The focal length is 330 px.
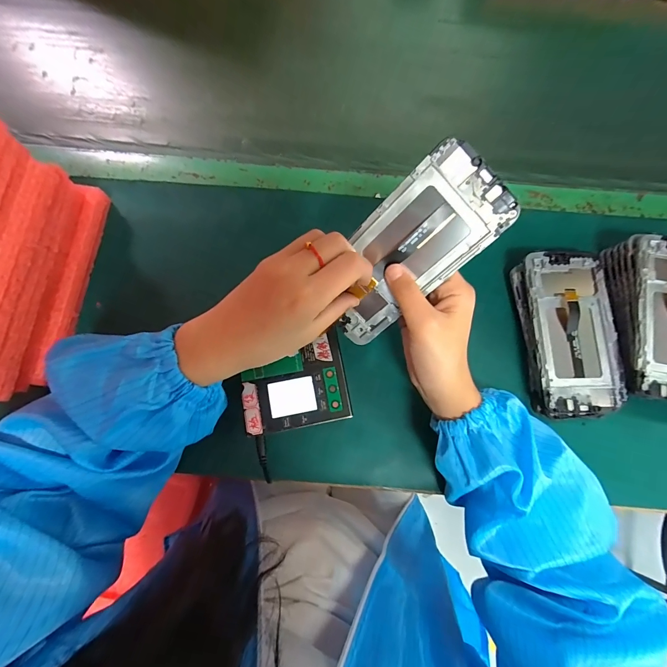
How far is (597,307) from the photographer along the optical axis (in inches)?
12.81

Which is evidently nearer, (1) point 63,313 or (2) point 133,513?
(2) point 133,513

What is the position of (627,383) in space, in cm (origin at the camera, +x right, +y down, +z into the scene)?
(28.4, 4.8, 31.5)

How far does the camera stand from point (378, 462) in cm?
31.2

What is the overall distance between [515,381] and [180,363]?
31.3 centimetres

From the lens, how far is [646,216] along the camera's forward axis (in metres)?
0.379

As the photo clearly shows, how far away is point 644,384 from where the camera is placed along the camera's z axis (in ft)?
0.977

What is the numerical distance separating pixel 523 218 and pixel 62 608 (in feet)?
1.680

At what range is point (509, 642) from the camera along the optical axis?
22.1 centimetres

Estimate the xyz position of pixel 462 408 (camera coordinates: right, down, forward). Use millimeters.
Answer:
(101, 59, 256)

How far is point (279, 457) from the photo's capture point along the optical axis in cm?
30.7

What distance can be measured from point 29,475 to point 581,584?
40.5 centimetres

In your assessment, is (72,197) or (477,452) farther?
(72,197)

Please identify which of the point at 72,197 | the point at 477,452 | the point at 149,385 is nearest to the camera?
the point at 149,385

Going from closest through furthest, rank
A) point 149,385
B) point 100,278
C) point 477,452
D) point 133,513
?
1. point 149,385
2. point 477,452
3. point 133,513
4. point 100,278

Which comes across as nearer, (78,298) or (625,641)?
(625,641)

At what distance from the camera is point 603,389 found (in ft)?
1.017

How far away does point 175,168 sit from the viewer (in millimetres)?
382

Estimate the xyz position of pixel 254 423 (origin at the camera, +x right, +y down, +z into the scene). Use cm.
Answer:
(-7.0, 8.0, 29.1)

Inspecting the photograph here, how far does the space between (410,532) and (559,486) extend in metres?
0.260

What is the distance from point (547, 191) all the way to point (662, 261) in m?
0.135

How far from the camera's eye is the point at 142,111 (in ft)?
1.322

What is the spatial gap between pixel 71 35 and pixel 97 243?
318 mm
